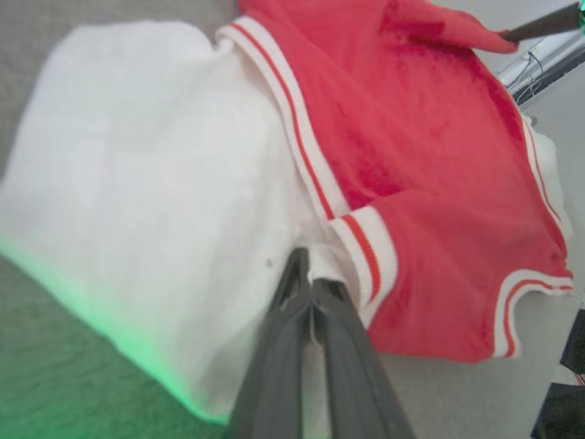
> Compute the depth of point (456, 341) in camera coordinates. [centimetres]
Around 15.1 centimetres
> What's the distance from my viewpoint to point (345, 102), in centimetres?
Around 14.9 centimetres
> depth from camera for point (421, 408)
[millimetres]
Around 141 millimetres
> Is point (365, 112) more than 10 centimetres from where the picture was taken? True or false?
True
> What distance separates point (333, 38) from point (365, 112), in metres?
Around 0.052 metres
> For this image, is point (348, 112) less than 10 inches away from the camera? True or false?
True
